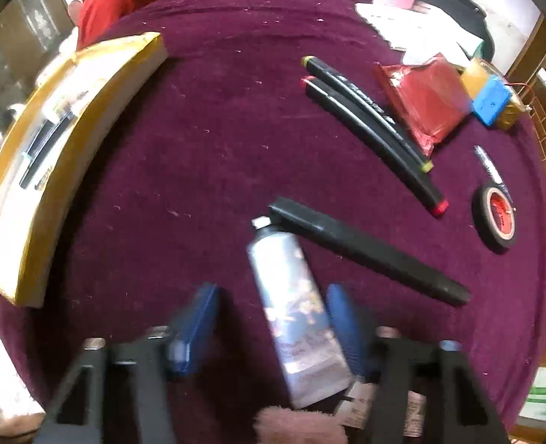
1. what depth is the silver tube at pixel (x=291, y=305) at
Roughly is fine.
That's 103 mm.
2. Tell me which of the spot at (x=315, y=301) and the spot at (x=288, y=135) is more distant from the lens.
The spot at (x=288, y=135) is farther.
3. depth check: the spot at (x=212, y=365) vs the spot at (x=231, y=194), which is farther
The spot at (x=231, y=194) is deeper.
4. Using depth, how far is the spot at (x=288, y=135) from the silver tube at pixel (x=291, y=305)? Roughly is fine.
Close to 113 mm.
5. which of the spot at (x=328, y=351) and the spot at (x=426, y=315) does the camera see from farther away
My answer is the spot at (x=426, y=315).
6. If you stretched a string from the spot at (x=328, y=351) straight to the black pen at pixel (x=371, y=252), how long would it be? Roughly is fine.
About 57 mm.
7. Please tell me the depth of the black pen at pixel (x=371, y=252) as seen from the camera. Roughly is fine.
Roughly 118 mm from the viewpoint.
